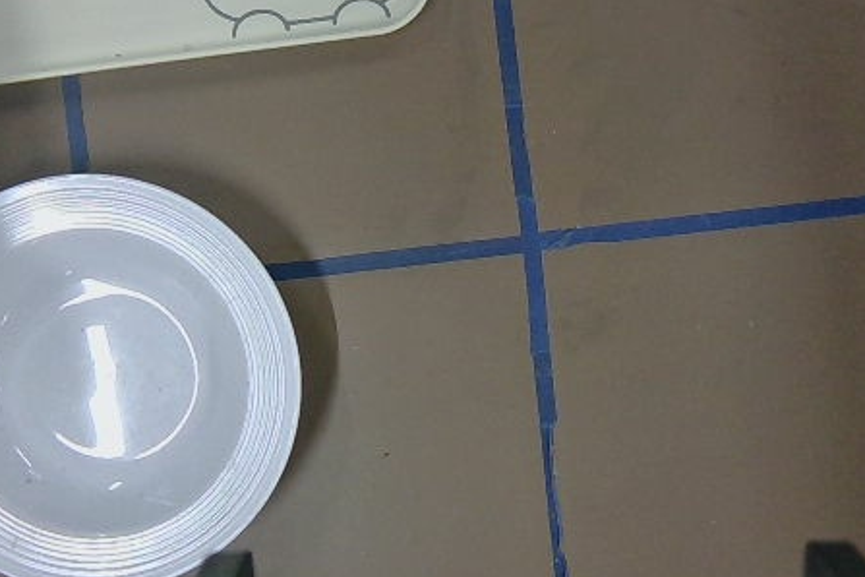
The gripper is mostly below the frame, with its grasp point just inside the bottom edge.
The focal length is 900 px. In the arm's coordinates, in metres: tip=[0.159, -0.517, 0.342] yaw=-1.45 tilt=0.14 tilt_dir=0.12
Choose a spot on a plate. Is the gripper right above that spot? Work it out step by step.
Plate: at (89, 353)
Going straight down, the gripper lands at: (481, 363)
Gap right in the image ≈ -0.217 m
Gap up in the image ≈ 0.010 m
Image right, in the arm's axes = (cos(yaw), sin(yaw)) = (cos(-1.45), sin(-1.45)) = (0.121, -0.993)
Image up, in the arm's axes = (-sin(yaw), cos(yaw)) = (0.993, 0.121)
Move = gap right × image right + gap up × image up = -0.217 × (0.121, -0.993) + 0.010 × (0.993, 0.121) = (-0.016, 0.217) m
Goal = tip + move = (0.159, -0.517) + (-0.016, 0.217) = (0.143, -0.300) m
Distance to move = √((-0.016)² + 0.217²) = 0.218 m
Lined up (within 0.02 m)? 0.218 ≥ 0.02, so no
